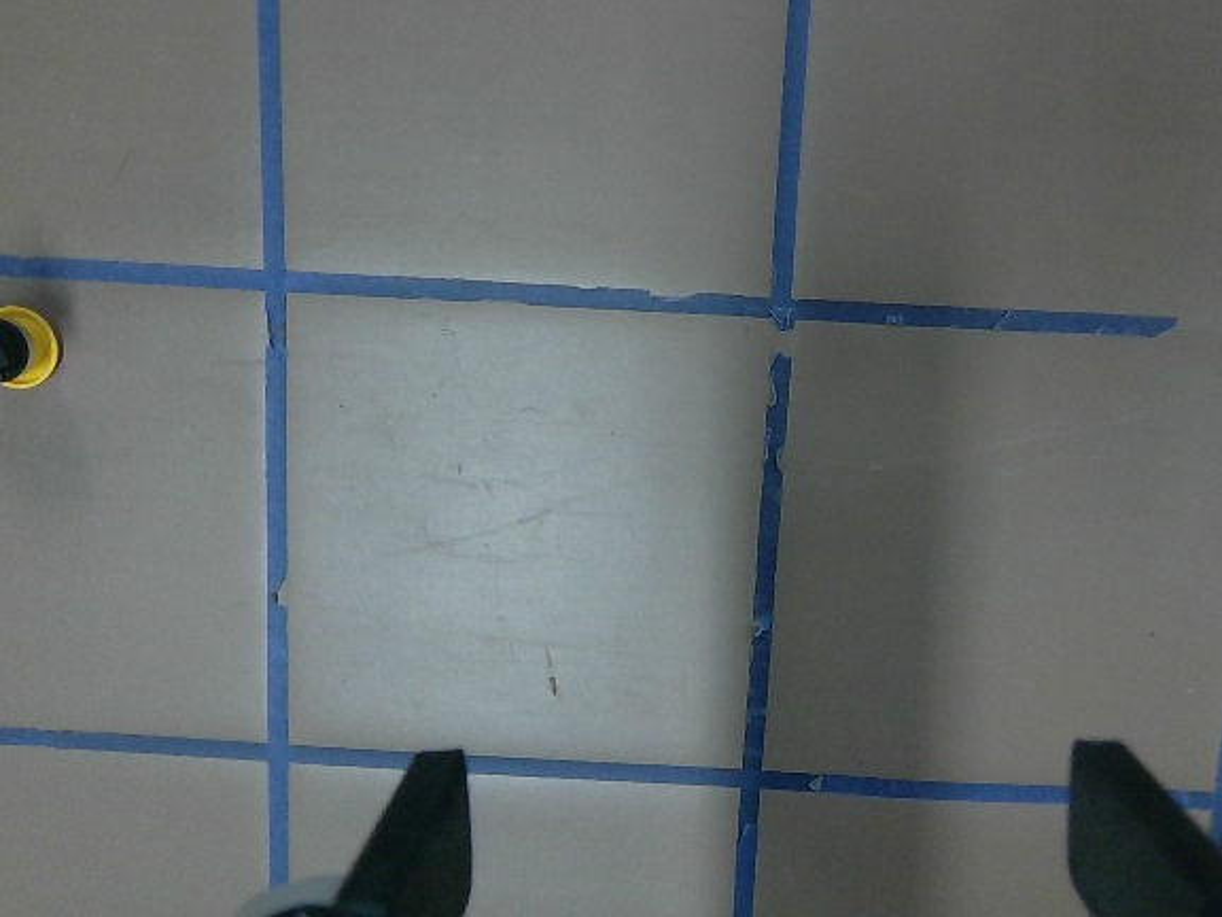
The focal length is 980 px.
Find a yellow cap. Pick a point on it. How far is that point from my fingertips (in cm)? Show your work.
Where the fingertips would meet: pixel (761, 764), depth ~ 16.0 cm
Yellow cap: pixel (45, 344), depth ~ 46.5 cm
Ahead = object depth - fingertip depth = 46.5 - 16.0 = 30.5 cm
Right of the fingertips ~ -31.5 cm
Down from the fingertips ~ -8.9 cm
Distance = sqrt(ahead**2 + right**2 + down**2) = sqrt(30.5**2 + (-31.5)**2 + (-8.9)**2) = 44.7 cm
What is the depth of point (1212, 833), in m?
0.505
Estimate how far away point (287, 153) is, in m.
0.456
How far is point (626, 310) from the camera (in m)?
0.466
